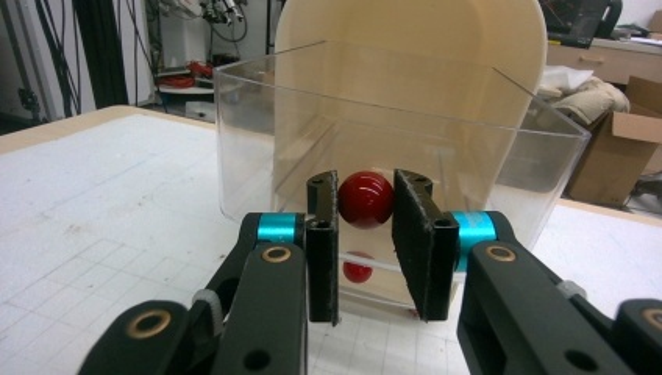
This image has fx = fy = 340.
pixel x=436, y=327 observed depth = 23.4 cm
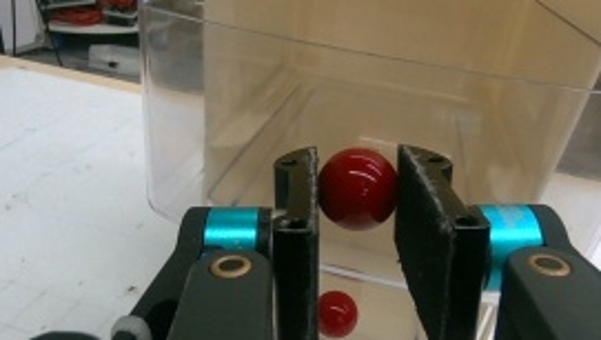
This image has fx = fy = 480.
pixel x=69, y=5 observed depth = 271.9 cm
